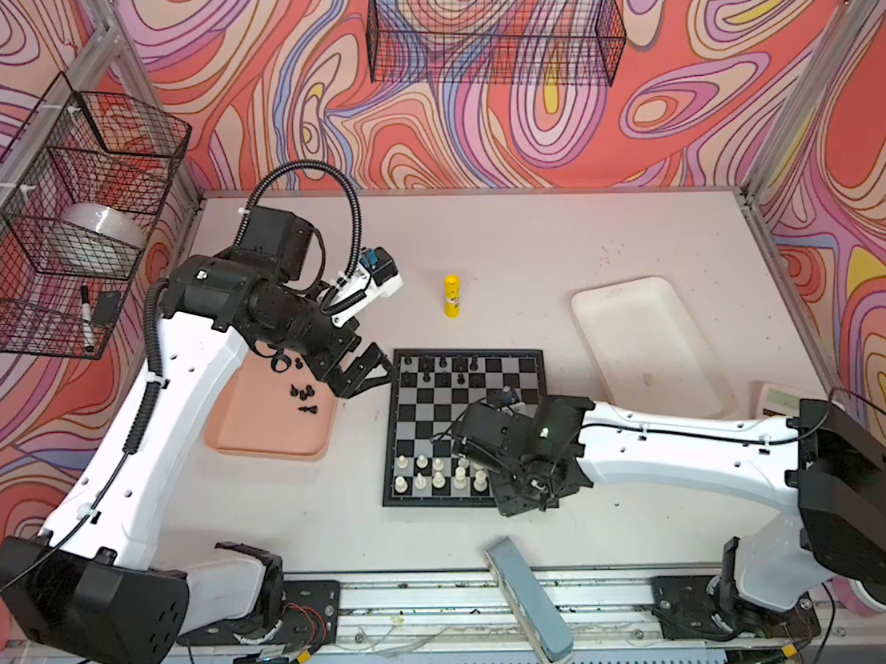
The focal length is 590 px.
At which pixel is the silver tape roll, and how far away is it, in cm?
(105, 221), 74.8 cm
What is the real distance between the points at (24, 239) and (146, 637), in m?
0.519
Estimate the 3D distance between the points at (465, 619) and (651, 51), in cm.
94.2
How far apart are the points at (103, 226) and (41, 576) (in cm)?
45.2
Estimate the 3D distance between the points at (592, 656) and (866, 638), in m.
0.348
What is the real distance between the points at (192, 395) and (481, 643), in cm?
53.4
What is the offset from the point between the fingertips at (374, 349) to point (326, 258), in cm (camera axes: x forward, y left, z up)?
-10.1, 3.7, 11.3
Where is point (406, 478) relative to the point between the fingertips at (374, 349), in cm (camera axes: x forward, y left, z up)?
10.5, -3.2, -20.1
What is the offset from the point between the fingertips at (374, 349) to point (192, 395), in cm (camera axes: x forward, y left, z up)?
-27.7, 10.3, 1.2
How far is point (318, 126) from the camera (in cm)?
115.1
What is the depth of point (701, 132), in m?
1.183
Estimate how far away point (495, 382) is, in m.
0.948
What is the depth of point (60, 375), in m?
0.843
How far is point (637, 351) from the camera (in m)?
0.991
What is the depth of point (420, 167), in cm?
123.9
